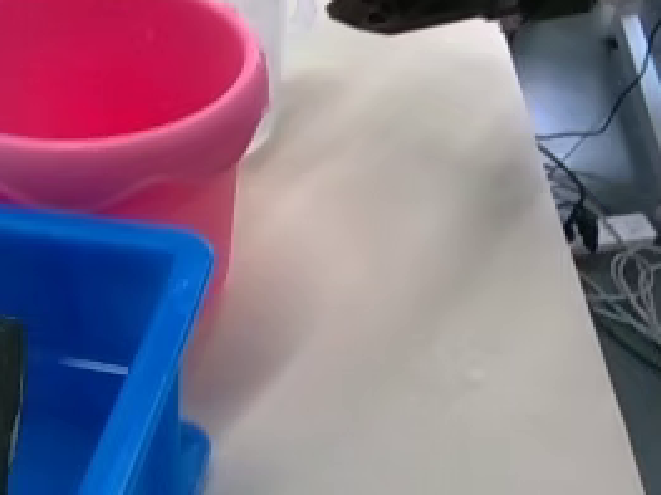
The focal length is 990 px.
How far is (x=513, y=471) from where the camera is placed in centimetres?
31.2

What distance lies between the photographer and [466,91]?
1.587 ft

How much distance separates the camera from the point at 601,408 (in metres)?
0.335

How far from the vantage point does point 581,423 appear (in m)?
0.330

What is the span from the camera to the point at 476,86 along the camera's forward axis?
48.7cm

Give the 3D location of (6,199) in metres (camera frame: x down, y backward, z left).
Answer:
(-0.013, -0.268, 0.088)

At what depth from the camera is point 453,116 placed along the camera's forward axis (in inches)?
18.31

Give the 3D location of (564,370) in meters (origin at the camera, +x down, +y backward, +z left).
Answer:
(0.044, -0.348, -0.082)

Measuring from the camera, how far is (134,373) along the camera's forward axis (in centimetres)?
22.1

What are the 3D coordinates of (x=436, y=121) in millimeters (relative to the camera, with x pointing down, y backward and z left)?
(-57, -460, -48)

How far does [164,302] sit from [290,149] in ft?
0.685

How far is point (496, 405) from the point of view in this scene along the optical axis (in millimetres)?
333

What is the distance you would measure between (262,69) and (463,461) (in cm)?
13.8

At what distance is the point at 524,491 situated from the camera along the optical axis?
1.003ft
